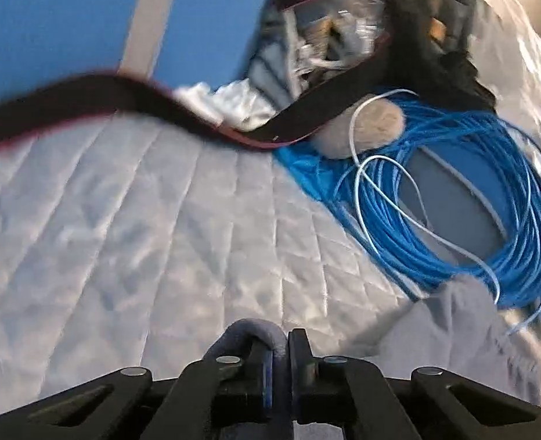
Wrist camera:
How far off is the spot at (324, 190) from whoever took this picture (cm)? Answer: 50.1
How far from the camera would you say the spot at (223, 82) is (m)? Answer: 0.489
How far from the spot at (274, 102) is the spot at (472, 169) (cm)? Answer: 27.4
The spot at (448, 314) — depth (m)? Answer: 0.299
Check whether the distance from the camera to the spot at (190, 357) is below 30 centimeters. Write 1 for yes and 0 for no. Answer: 1
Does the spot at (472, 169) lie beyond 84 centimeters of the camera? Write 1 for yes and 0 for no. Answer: 0
